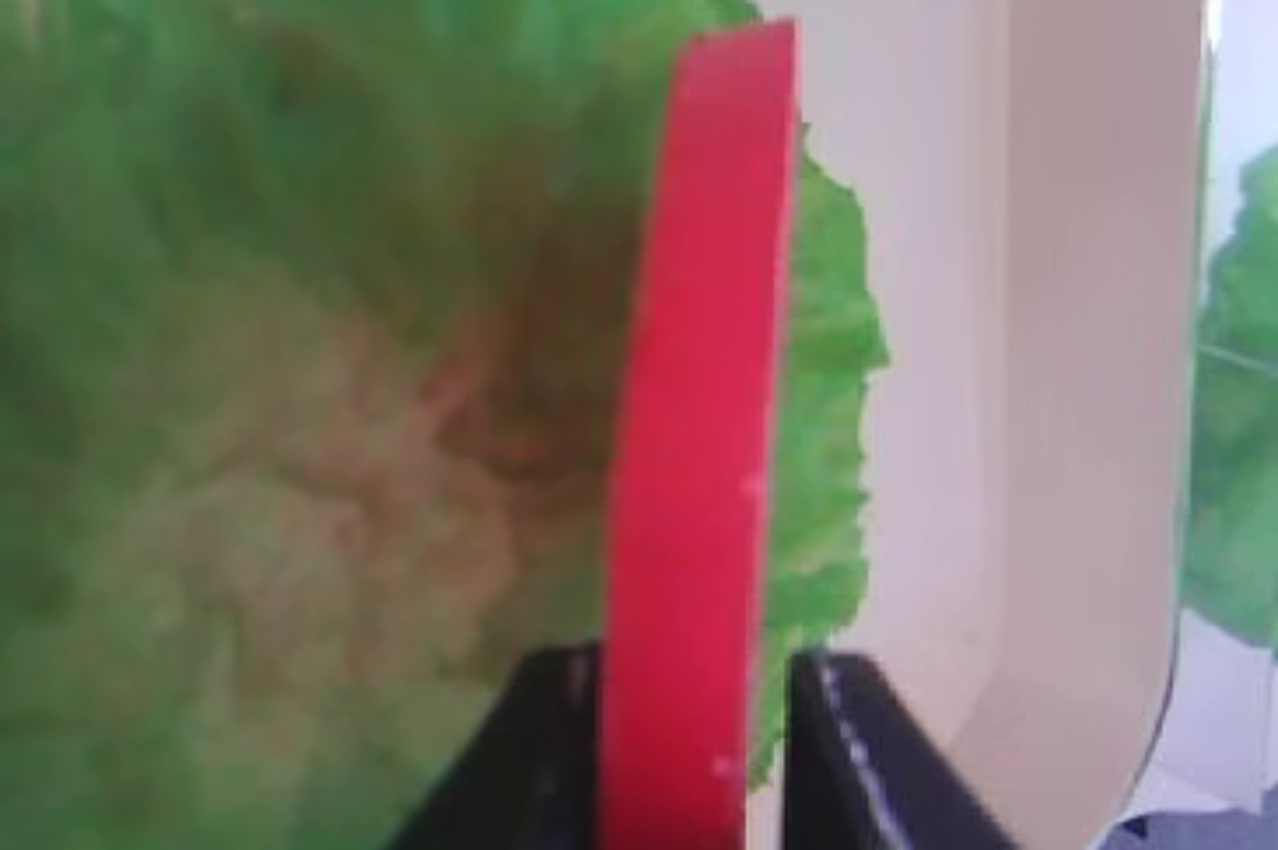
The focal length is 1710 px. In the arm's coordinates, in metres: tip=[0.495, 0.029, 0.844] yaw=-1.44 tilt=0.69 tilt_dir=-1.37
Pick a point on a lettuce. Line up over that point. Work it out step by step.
Lettuce: pixel (169, 578)
Going straight down, the gripper lands at: (382, 514)
Error right in the image ≈ -0.019 m
Error up in the image ≈ 0.000 m
Image right, in the arm's axes = (cos(yaw), sin(yaw)) = (cos(-1.44), sin(-1.44)) = (0.130, -0.991)
Image up, in the arm's axes = (-sin(yaw), cos(yaw)) = (0.991, 0.130)
Move = error right · image right + error up · image up = -0.019 · (0.130, -0.991) + 0.000 · (0.991, 0.130) = (-0.002, 0.019) m
Target = tip + move = (0.495, 0.029) + (-0.002, 0.019) = (0.493, 0.048) m
Distance to move = √((-0.002)² + 0.019²) = 0.019 m
Lined up to begin with (within 0.02 m)? 0.019 < 0.02, so yes
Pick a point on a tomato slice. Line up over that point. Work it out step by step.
Tomato slice: pixel (698, 617)
Going straight down, the gripper lands at: (382, 514)
Error right in the image ≈ -0.016 m (measured parallel to the ground, though from here the point appears right of the landing spot)
Error up in the image ≈ 0.021 m (measured parallel to the ground, though from here the point appears below the landing spot)
Image right, in the arm's axes = (cos(yaw), sin(yaw)) = (cos(-1.44), sin(-1.44)) = (0.130, -0.991)
Image up, in the arm's axes = (-sin(yaw), cos(yaw)) = (0.991, 0.130)
Move = error right · image right + error up · image up = -0.016 · (0.130, -0.991) + 0.021 · (0.991, 0.130) = (0.019, 0.019) m
Target = tip + move = (0.495, 0.029) + (0.019, 0.019) = (0.514, 0.048) m
Distance to move = √(0.019² + 0.019²) = 0.027 m
Lined up to begin with (within 0.02 m)? 0.027 ≥ 0.02, so no
